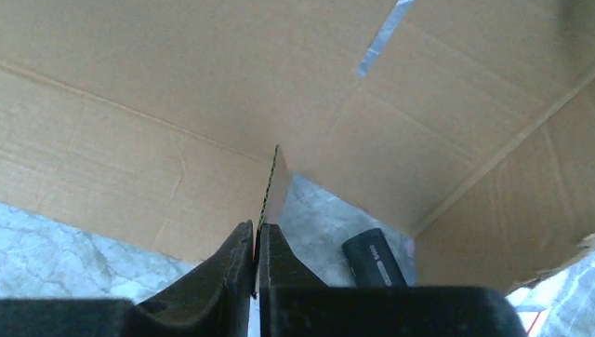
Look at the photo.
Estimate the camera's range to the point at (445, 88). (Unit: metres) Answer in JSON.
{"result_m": 0.165}

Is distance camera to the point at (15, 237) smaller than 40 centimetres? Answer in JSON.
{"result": true}

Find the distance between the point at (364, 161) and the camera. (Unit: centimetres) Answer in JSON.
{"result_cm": 20.1}

